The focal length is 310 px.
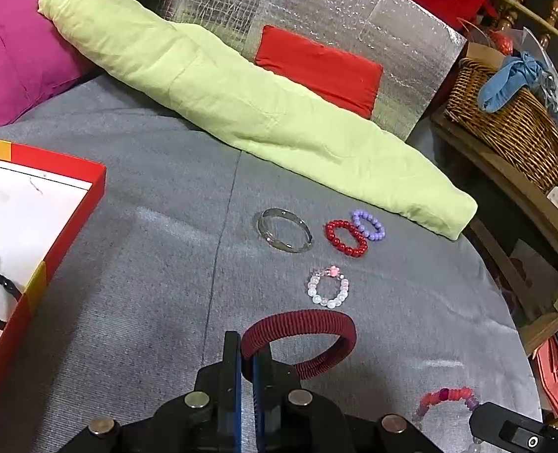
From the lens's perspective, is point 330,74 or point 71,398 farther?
point 330,74

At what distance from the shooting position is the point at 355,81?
0.874 metres

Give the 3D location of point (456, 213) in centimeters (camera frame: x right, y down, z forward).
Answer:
(36.7, -3.6, 55.2)

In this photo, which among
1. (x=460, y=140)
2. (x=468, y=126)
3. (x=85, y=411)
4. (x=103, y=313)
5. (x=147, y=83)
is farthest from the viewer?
(x=460, y=140)

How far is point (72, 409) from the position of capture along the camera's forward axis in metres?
0.110

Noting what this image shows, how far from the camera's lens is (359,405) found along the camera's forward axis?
0.192 meters

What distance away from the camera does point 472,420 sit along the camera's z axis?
0.346ft

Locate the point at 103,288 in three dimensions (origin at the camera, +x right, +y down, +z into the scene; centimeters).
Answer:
(-11.6, 4.0, 17.6)

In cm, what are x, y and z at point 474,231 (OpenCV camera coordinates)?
(69.5, -0.1, 92.0)

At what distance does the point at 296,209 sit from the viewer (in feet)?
1.214

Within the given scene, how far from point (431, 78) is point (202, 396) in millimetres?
1152

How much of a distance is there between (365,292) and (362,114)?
29.67 inches

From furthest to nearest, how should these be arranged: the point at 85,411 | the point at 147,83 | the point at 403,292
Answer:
1. the point at 147,83
2. the point at 403,292
3. the point at 85,411

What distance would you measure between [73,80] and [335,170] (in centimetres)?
45.3

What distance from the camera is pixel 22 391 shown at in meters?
0.099

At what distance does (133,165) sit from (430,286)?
40.9cm

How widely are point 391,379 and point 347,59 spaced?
930mm

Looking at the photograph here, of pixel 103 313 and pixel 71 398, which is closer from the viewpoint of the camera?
pixel 71 398

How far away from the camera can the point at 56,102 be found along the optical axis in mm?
322

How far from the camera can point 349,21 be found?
815 millimetres

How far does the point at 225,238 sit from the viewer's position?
0.274 meters

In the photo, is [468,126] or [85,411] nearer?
[85,411]

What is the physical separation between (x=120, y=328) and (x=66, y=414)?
0.065m
